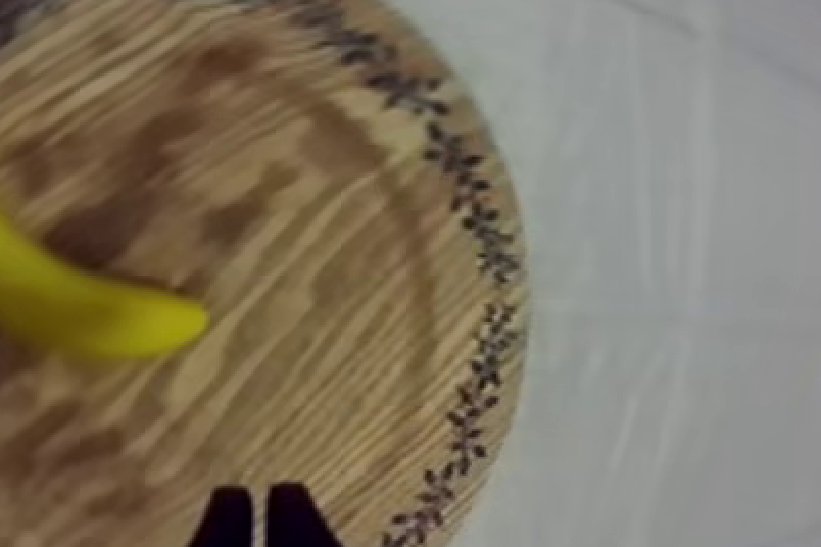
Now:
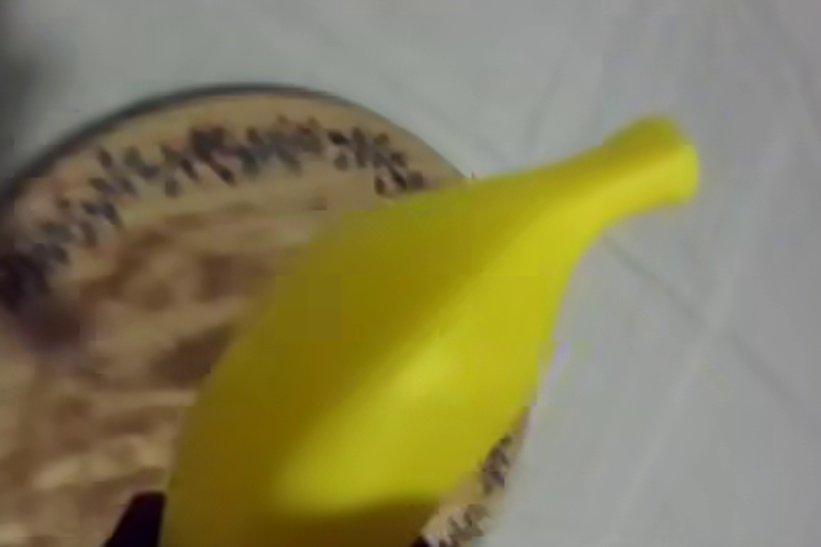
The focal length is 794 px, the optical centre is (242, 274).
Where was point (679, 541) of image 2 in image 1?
[782, 311]
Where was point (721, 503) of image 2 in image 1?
[817, 250]
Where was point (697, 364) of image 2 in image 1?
[714, 89]
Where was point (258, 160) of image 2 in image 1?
[12, 17]
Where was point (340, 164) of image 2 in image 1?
out of view
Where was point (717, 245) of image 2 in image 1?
out of view
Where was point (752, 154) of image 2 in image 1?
out of view
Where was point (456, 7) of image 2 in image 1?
out of view
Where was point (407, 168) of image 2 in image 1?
out of view
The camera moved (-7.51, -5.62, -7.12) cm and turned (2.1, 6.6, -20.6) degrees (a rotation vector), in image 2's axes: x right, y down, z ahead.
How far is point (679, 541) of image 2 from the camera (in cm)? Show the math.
Match in image 1: (782, 311)
Lens distortion: too large to triangulate
Depth by eye ~ 49.1 cm
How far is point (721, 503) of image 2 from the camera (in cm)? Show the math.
Match in image 1: (817, 250)
Lens distortion: too large to triangulate
Depth by eye ~ 50.5 cm
